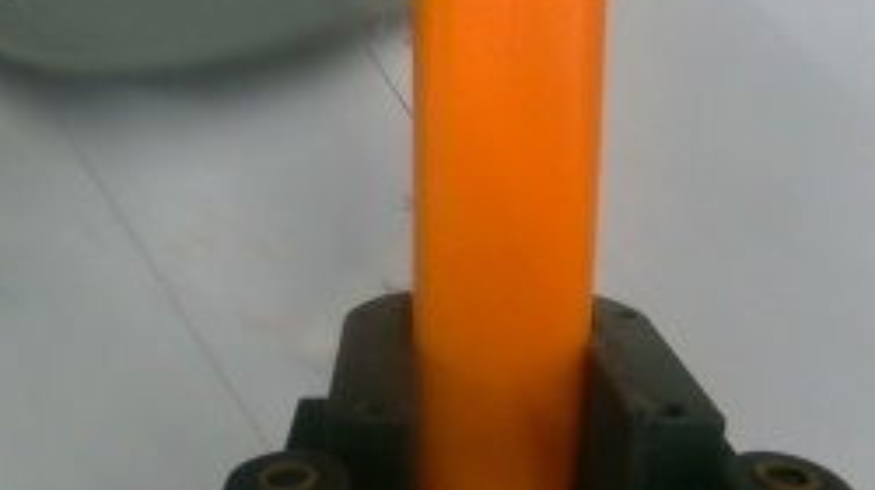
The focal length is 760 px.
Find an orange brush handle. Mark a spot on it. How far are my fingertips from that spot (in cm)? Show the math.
Where the fingertips would meet: at (482, 358), depth ≈ 11.2 cm
Orange brush handle: at (505, 159), depth ≈ 8.5 cm
Forward = object depth - fingertip depth = 8.5 - 11.2 = -2.7 cm
Right of the fingertips ≈ 0.1 cm
Down from the fingertips ≈ -2.4 cm
Total distance = √(forward² + right² + down²) = √((-2.7)² + 0.1² + (-2.4)²) = 3.6 cm
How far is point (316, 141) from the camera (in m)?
0.238
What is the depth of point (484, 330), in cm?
8.9
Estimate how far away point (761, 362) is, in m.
0.203
